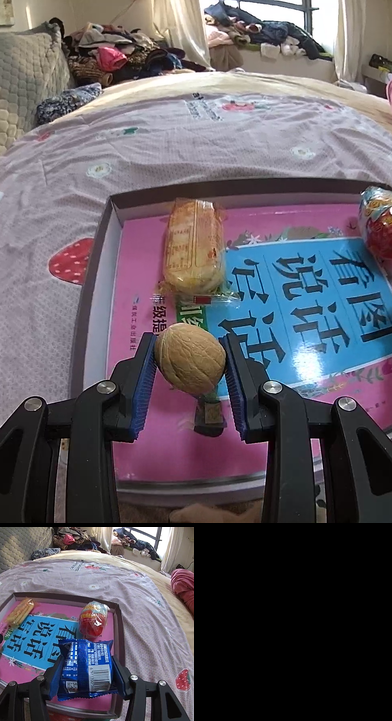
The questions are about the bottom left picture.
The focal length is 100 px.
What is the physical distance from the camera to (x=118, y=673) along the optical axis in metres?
0.081

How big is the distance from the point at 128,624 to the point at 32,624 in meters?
0.218

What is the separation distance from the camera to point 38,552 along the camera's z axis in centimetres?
74.3

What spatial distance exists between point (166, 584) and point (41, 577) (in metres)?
0.888

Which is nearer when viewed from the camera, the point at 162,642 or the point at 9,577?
the point at 162,642

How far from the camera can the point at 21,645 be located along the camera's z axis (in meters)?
0.153

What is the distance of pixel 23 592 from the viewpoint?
22.1 cm

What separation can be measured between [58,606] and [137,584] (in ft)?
1.157

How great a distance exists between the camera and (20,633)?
0.169m

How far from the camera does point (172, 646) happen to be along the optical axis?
20.9 cm

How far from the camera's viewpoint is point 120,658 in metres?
0.152

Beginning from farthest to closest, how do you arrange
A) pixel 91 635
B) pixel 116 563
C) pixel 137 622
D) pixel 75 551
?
pixel 75 551, pixel 116 563, pixel 137 622, pixel 91 635

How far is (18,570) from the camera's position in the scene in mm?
410

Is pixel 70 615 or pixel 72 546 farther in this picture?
pixel 72 546

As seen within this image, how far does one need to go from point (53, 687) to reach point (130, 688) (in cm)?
6.0

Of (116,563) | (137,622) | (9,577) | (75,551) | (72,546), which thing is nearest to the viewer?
(137,622)

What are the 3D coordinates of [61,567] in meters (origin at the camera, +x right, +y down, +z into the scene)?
(-0.174, -0.301, 0.445)

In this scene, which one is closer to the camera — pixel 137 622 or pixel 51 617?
pixel 51 617

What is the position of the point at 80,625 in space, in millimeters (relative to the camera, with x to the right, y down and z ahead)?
(-29, 3, 176)

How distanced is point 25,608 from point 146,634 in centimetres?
29.0

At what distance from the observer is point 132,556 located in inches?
78.45

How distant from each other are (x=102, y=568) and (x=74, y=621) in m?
0.416

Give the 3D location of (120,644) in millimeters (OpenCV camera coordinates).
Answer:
(41, 36, 172)
